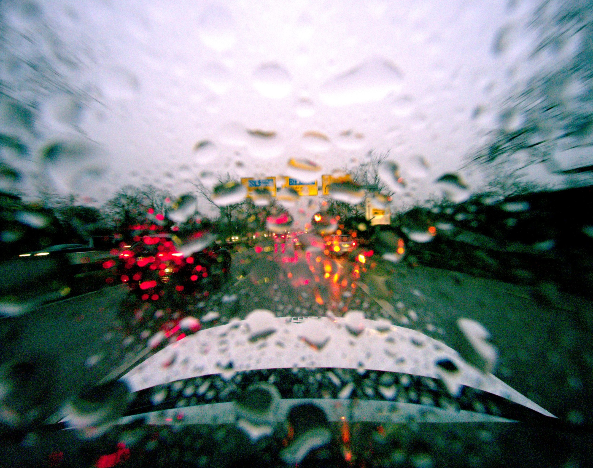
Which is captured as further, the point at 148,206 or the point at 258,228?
the point at 148,206

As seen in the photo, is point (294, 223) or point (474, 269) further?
point (294, 223)

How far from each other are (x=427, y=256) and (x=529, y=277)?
4.62 meters

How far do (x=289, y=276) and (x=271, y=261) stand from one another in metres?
2.23

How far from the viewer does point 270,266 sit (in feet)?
71.3

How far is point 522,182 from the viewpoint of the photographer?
1555 inches

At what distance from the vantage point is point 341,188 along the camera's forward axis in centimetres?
2150

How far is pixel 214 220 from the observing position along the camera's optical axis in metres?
21.0

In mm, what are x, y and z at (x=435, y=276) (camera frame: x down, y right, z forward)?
(1517, 4762, 7850)

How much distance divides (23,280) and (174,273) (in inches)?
153

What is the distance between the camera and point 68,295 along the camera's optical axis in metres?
5.80

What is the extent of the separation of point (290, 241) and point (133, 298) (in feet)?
56.5

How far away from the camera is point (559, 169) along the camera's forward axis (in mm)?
10332

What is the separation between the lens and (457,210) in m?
22.0

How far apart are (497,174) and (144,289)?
17542mm

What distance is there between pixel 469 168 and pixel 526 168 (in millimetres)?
6991

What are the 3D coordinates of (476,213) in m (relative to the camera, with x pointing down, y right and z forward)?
(-1.49, 13.66, 17.22)

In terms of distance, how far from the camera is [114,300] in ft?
15.9

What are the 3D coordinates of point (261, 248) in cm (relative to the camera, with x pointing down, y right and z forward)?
(157, -384, 2178)

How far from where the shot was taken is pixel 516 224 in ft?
39.8

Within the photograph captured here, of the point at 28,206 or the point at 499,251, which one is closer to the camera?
the point at 499,251

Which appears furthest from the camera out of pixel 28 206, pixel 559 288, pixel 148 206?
pixel 148 206

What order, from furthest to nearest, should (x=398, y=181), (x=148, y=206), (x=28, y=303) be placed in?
(x=148, y=206), (x=398, y=181), (x=28, y=303)
